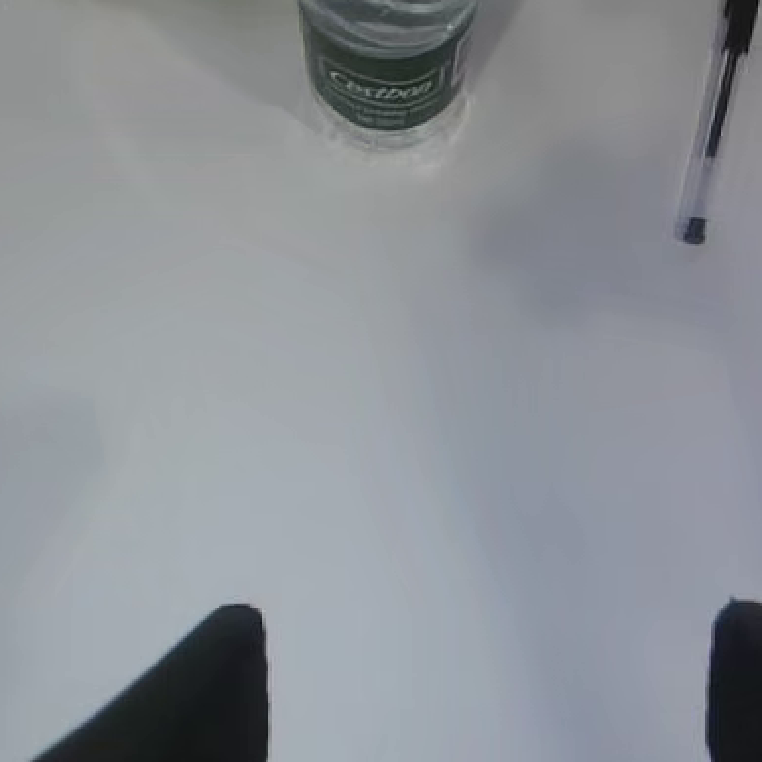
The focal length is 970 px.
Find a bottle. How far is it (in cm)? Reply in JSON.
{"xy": [384, 38], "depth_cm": 29.7}
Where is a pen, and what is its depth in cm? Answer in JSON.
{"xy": [696, 176], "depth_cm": 39.1}
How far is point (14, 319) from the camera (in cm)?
35.7
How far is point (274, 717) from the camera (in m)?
0.347
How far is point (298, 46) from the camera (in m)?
0.382
